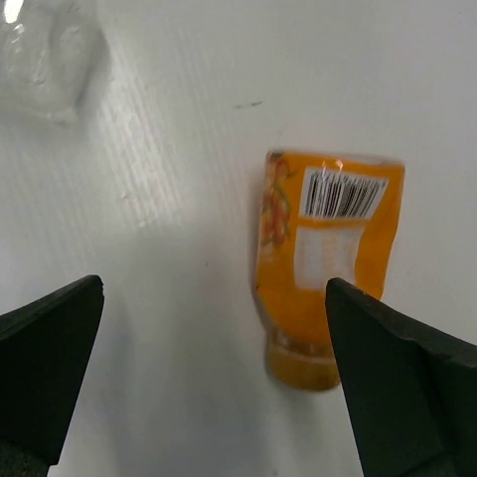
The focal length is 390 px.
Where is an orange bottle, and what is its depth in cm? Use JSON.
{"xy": [330, 211], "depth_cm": 15.7}
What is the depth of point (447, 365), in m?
0.069
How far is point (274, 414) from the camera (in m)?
0.223
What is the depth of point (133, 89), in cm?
21.2
